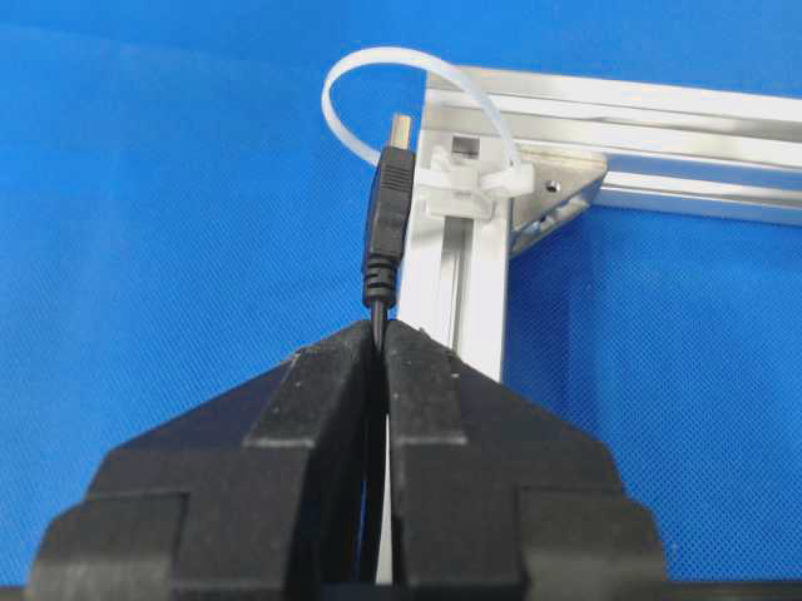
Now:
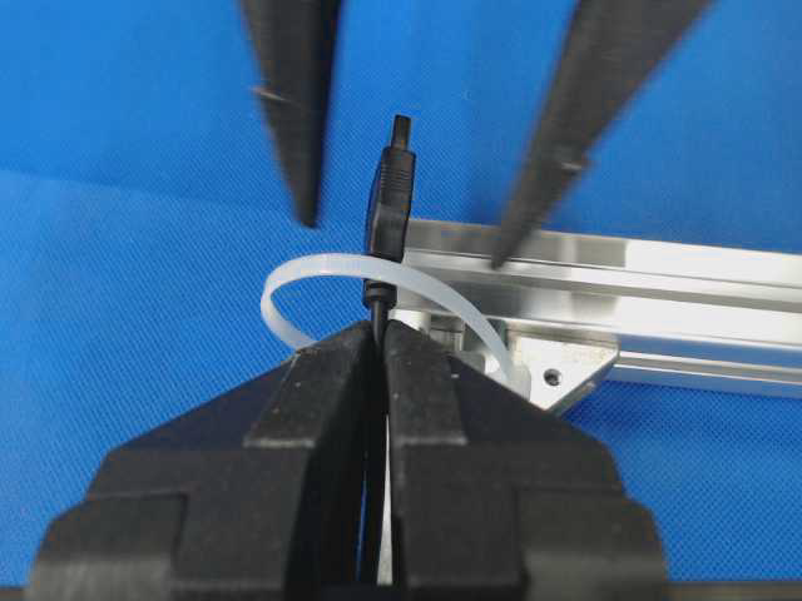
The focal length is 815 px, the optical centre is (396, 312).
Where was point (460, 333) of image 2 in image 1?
[477, 155]
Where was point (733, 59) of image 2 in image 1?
out of view
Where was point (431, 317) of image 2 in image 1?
[454, 140]
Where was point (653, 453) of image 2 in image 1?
[634, 263]
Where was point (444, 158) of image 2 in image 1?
[459, 30]
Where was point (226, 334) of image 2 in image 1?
[271, 170]
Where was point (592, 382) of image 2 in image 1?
[585, 196]
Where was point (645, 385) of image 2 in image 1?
[629, 210]
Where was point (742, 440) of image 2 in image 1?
[709, 253]
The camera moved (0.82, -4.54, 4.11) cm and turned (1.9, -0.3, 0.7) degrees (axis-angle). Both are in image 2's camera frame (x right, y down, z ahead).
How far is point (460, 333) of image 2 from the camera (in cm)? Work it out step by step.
In image 1: (477, 155)
Lens distortion: small
Corrected for the turn = (477, 155) rotated by (-1.9, 0.3, -0.7) degrees = (479, 182)
Parallax in y = 182 - 333 = -151 px
Pixels from centre = 182 - 312 = -130 px
Depth = (focal length * move down - pixels from centre * move ahead) / parallax = (815 * (-4.54) - (-130) * 4.11) / (-151) = (-3700.1 - (-534.3)) / (-151) = -3165.8 / (-151) = 21.0 cm
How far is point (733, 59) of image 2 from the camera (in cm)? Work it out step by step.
In image 1: out of view, so can't triangulate
Depth by eye ~ 29.1 cm
